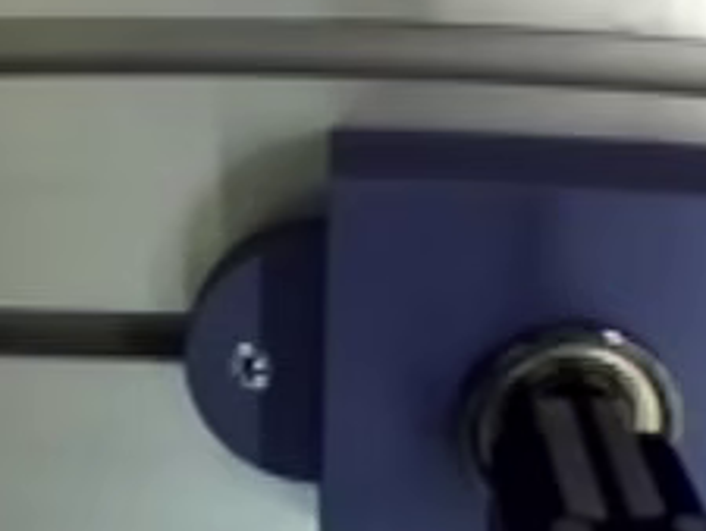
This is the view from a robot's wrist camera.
Estimate how far from the lens the housing at (x=422, y=300) is. Use a full sentence. Answer: The z-distance from the camera to the housing at (x=422, y=300) is 17.3 cm.
how about the bearing at (x=572, y=353), is it farther than 40 cm from the camera Answer: no
How far off is the spot at pixel (x=283, y=406) from whoever took this picture? Use a full sentence. Answer: The camera sees the spot at pixel (x=283, y=406) at a depth of 19.5 cm.
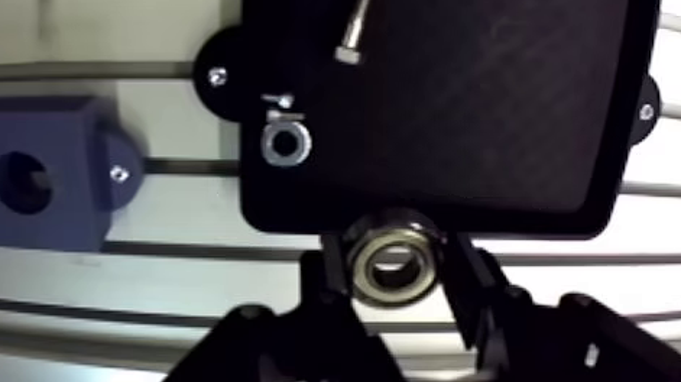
Estimate how far from the lens the bearing at (x=395, y=265) is. Use a full sentence. Answer: The z-distance from the camera to the bearing at (x=395, y=265) is 18.4 cm.
how about the spot at pixel (x=68, y=65), is it farther than 40 cm from the camera Answer: no
How far off is the housing at (x=28, y=184) from whoever took this picture? Use a full sentence. Answer: The camera sees the housing at (x=28, y=184) at a depth of 25.3 cm.
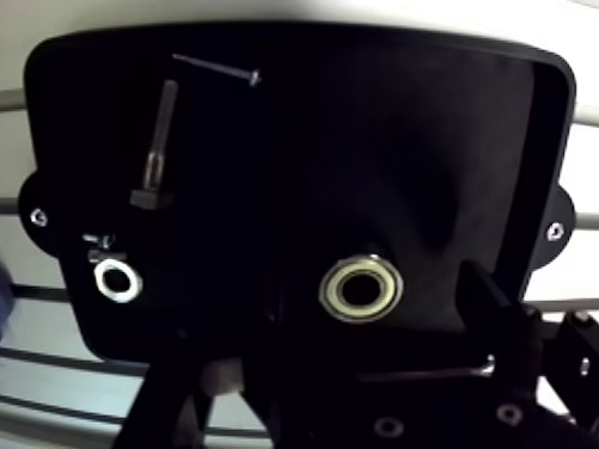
Estimate how far from the lens the bearing at (x=361, y=291) is. Use a full sentence. Answer: The z-distance from the camera to the bearing at (x=361, y=291) is 18.9 cm.
how about the small washer at (x=118, y=281), is it farther than 38 cm from the camera Answer: no
How far off is the black tray at (x=385, y=143) from whoever took this picture? Use a full sentence. Answer: The camera sees the black tray at (x=385, y=143) at a depth of 16.5 cm.
